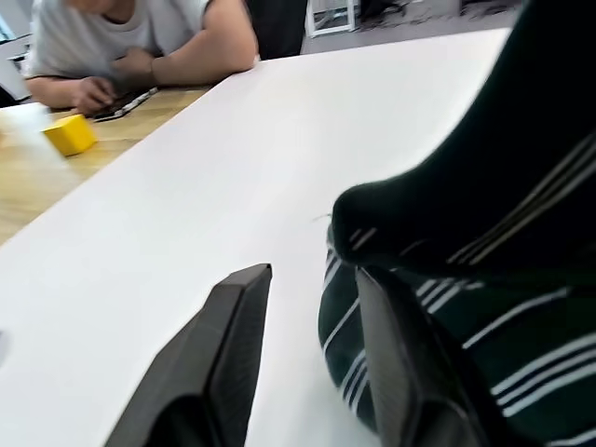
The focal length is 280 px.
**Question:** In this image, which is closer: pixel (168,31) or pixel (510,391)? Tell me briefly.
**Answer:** It's pixel (510,391).

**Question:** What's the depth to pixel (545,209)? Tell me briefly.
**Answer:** Maybe 7.5 centimetres.

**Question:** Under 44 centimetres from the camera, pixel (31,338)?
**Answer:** Yes

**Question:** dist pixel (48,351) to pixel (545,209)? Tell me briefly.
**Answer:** Somewhere around 27.0 centimetres.

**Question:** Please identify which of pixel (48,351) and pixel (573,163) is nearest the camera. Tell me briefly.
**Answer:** The closer one is pixel (573,163).

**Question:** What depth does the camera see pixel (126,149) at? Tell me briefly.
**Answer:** I'd say 42.9 centimetres.

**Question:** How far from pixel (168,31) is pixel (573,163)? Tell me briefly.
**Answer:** They're about 75.9 centimetres apart.

